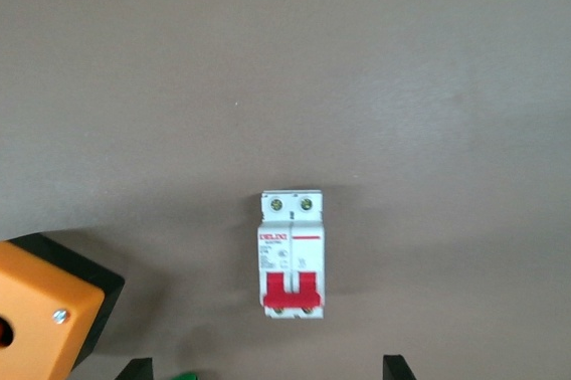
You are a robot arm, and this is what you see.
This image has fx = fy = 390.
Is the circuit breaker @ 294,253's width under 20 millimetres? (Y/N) N
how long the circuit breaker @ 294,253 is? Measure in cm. Maybe 7.9 centimetres.
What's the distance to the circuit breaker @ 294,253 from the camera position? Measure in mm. Maybe 213 millimetres.
